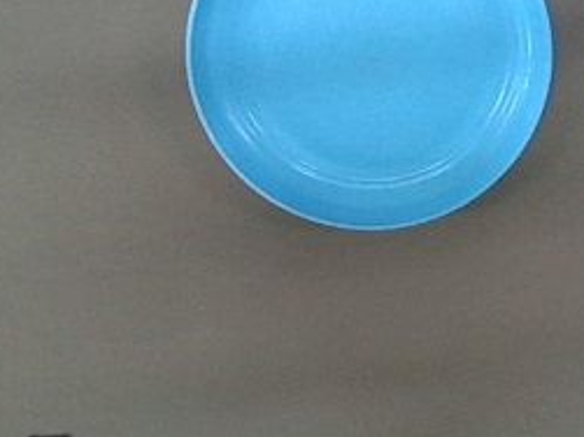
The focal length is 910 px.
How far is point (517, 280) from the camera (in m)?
0.55
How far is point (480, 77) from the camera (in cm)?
50.8
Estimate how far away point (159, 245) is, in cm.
54.2
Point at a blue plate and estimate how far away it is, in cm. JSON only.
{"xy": [373, 49], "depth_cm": 50.6}
